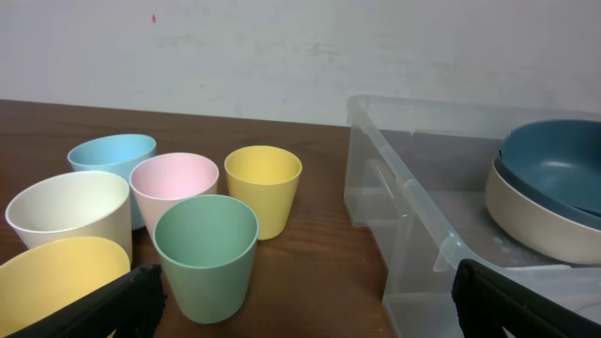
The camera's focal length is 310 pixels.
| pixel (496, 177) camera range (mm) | 355 |
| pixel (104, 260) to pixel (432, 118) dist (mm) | 364 |
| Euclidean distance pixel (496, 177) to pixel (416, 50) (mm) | 301 |
